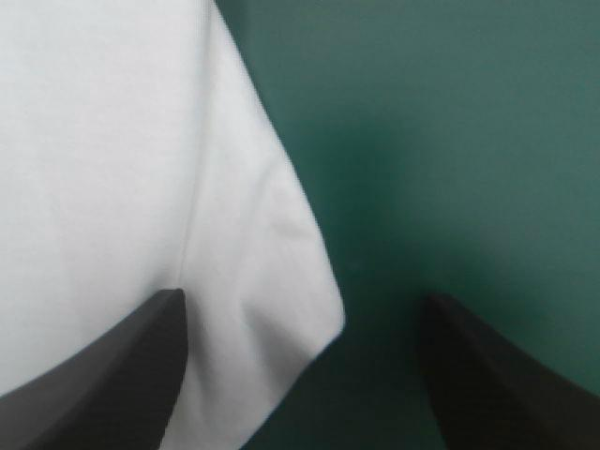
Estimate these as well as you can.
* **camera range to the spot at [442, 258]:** 12.4cm
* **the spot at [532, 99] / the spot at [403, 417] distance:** 9.2cm
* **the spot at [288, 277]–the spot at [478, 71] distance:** 7.1cm
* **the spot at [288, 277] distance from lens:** 11.6cm
